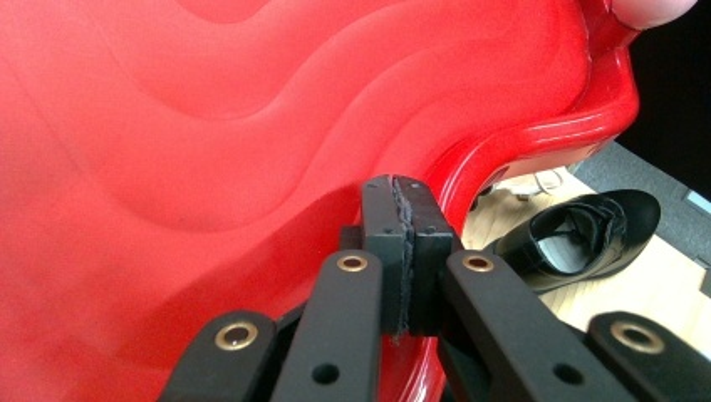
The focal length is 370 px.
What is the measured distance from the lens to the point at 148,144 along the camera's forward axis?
0.274ft

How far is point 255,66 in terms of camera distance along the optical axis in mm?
98

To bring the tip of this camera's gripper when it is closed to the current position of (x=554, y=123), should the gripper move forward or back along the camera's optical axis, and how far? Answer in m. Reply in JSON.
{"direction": "forward", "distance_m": 0.024}

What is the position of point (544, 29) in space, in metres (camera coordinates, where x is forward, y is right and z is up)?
(0.164, 0.085, 0.078)

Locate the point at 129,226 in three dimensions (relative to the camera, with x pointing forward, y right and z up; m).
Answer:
(0.081, -0.051, -0.006)

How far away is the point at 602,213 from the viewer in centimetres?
39.9

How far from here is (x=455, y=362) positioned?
7.1cm

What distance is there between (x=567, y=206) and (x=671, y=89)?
106.6 centimetres

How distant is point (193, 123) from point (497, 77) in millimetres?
116

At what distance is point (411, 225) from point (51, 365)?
3.15 inches

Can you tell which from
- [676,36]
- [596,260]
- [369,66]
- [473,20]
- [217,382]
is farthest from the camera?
[676,36]

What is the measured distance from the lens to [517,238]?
396 millimetres

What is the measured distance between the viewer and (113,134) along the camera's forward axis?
80mm

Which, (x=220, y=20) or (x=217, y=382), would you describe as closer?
(x=217, y=382)

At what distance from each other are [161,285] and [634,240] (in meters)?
0.55

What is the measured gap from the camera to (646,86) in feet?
3.75

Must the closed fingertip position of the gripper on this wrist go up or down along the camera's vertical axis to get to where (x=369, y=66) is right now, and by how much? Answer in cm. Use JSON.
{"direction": "up", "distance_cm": 4.5}

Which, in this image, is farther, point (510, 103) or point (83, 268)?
point (510, 103)

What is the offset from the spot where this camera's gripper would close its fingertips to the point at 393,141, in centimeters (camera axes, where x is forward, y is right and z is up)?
(0.8, 0.2, 2.1)

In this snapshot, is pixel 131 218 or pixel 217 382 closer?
pixel 217 382

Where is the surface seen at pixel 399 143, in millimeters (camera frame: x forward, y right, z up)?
(121, 15, 19)

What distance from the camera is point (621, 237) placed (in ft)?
1.32

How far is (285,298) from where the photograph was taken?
10.1 centimetres

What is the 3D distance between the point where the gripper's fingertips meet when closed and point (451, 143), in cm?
3.9

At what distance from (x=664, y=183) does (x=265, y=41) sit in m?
1.74

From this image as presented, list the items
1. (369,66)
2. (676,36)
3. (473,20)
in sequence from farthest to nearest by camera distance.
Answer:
(676,36)
(473,20)
(369,66)
